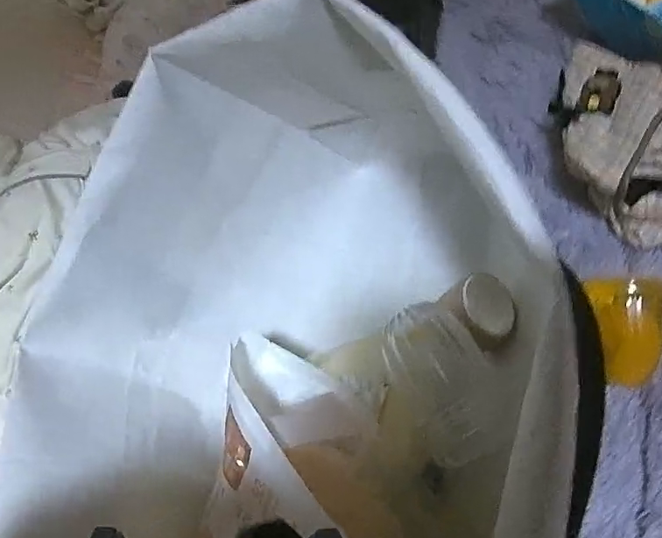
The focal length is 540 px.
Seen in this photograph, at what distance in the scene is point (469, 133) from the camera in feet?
0.453

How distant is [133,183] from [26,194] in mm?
256

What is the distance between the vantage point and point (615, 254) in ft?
0.716

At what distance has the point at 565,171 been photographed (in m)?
0.252

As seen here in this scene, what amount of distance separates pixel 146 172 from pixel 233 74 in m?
0.060

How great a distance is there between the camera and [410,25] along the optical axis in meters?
0.351

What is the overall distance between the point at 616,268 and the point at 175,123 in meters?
0.200

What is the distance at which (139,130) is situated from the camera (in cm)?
22.0

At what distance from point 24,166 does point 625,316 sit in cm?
44.2

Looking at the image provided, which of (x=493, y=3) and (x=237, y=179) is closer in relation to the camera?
(x=237, y=179)

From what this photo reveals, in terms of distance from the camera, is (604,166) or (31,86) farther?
(31,86)

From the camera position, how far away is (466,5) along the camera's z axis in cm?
35.5

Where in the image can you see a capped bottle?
(440, 340)

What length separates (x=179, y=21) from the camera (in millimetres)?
627

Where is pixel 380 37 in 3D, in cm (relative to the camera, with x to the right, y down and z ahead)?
(1.7, -6.7, 14.6)

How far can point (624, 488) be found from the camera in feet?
0.559

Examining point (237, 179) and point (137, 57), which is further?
point (137, 57)

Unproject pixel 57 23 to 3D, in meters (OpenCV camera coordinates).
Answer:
(-0.443, -0.472, 0.809)
